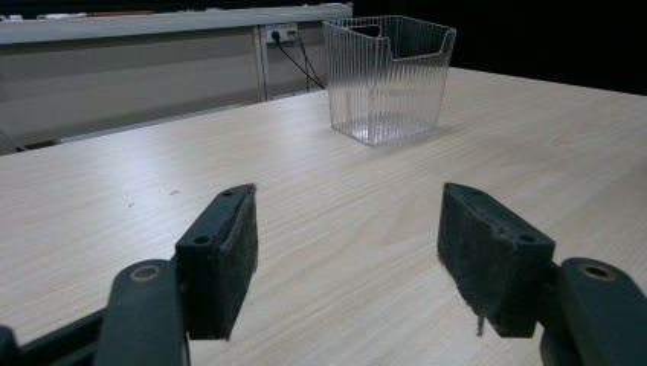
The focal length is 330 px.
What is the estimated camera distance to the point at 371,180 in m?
0.281

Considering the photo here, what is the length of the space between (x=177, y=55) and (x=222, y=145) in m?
1.235

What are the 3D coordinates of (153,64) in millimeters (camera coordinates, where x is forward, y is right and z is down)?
(1337, -691, -482)

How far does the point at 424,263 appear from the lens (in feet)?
0.637

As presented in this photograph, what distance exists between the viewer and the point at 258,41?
1534 millimetres

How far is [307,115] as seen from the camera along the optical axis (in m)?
0.439

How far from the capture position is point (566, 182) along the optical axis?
27.1 centimetres

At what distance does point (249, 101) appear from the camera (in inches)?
64.67

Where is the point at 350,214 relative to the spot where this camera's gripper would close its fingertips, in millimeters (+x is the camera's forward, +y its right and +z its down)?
(125, 10, 15)

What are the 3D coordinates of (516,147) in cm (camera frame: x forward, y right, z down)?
(33.5, 19.6, -3.7)

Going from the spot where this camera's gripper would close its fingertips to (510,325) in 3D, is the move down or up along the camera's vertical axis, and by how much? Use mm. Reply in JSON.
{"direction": "down", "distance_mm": 24}

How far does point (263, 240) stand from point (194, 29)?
140.1 centimetres

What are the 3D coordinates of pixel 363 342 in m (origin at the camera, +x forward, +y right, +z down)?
(0.151, 0.018, 0.073)

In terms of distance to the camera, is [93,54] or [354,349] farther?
[93,54]

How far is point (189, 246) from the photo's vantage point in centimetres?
6.7

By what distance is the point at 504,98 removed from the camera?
48.3 centimetres

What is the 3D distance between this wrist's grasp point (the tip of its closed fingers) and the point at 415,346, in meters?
0.081

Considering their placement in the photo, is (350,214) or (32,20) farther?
(32,20)

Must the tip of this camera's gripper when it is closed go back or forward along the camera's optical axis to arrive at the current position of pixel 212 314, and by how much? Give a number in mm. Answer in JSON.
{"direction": "back", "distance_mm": 43}

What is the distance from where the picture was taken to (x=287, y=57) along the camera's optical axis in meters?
1.648

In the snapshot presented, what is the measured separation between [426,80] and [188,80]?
53.11 inches

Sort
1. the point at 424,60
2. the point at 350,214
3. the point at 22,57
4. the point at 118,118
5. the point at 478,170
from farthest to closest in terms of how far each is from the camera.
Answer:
the point at 118,118
the point at 22,57
the point at 424,60
the point at 478,170
the point at 350,214

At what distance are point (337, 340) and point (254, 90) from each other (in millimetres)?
1616

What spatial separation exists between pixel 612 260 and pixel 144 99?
5.060 ft

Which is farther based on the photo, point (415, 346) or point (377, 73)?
point (377, 73)

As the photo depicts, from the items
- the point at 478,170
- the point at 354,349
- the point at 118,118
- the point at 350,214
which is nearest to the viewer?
the point at 354,349

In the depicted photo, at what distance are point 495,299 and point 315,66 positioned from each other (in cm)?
177.3
